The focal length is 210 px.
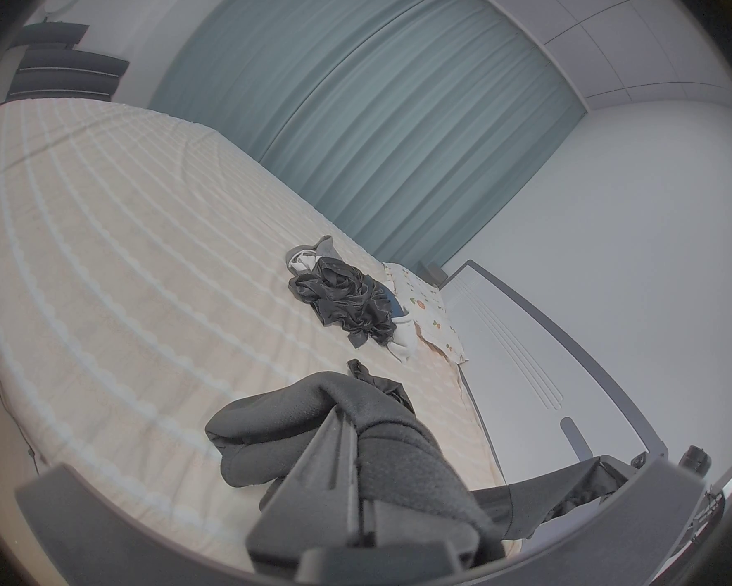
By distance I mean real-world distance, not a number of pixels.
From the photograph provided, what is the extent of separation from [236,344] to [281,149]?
1.70 metres

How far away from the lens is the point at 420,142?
4.535 feet

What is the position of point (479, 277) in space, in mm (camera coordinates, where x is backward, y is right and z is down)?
(-1225, 696, -95)

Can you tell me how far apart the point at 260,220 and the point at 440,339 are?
856 millimetres

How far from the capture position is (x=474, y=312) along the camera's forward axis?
42.20 inches

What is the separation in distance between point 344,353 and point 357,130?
5.259ft

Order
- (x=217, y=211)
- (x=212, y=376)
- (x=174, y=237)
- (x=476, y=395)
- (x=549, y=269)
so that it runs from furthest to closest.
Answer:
(x=549, y=269), (x=476, y=395), (x=217, y=211), (x=174, y=237), (x=212, y=376)

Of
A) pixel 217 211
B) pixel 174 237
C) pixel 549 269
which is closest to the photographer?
pixel 174 237

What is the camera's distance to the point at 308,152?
1422mm

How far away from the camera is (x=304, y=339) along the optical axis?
406 mm

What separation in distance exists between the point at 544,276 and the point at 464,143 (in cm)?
119.3

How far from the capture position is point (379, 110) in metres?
1.28

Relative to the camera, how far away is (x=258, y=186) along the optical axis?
0.85m

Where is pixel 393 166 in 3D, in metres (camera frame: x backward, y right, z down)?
(-1.467, 0.208, -0.950)

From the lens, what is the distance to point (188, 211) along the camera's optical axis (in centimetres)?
38.9

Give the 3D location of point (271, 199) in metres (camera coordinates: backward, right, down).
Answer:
(-0.841, -0.410, -0.409)

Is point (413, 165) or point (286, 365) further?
point (413, 165)

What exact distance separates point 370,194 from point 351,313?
1292 millimetres

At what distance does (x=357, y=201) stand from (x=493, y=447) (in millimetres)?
1670

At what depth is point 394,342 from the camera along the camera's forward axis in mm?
620

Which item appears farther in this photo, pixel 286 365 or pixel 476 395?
pixel 476 395

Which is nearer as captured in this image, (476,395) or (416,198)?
(476,395)

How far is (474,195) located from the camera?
1.54 m
